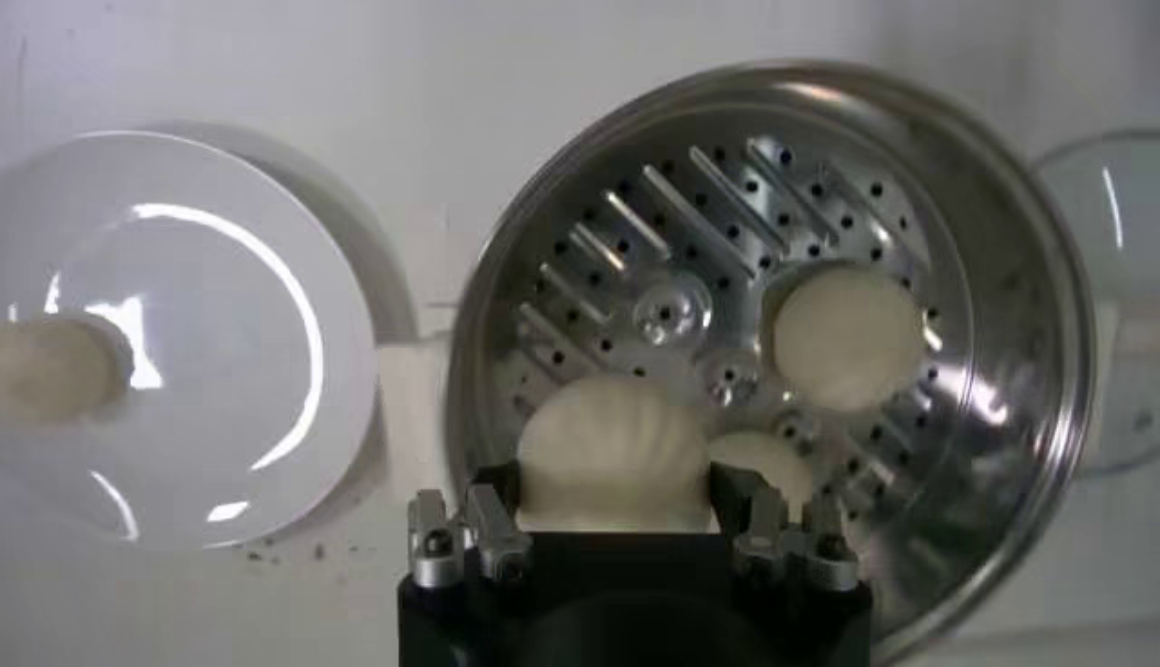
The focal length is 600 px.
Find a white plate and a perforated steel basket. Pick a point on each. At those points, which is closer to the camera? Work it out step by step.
White plate: at (158, 240), depth ≈ 44.2 cm
Perforated steel basket: at (774, 169), depth ≈ 31.3 cm
Comparison: 31.3 < 44.2
Closer: perforated steel basket
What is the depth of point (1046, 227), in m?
0.252
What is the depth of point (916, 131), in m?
0.265
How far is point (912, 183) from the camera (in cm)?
31.3
